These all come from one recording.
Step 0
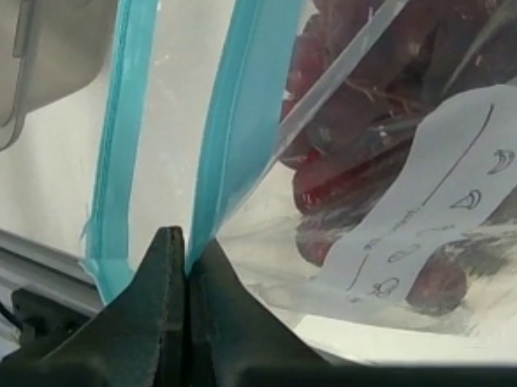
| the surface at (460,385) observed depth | 1.4 inches |
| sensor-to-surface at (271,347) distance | 3.4 inches |
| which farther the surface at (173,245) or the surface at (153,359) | the surface at (173,245) |
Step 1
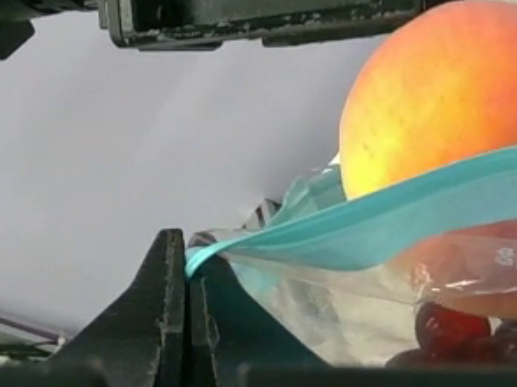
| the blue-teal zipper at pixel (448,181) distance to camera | 5.1 inches |
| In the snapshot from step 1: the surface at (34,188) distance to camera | 27.5 inches |
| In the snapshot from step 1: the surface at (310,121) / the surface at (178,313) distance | 24.2 inches |
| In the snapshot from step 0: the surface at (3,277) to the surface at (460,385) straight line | 25.4 inches |
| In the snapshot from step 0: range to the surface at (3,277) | 24.7 inches |
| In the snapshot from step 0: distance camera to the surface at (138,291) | 4.2 inches |
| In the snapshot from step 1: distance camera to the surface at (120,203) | 28.7 inches |
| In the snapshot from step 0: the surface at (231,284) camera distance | 4.4 inches |
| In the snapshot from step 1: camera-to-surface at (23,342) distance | 31.4 inches |
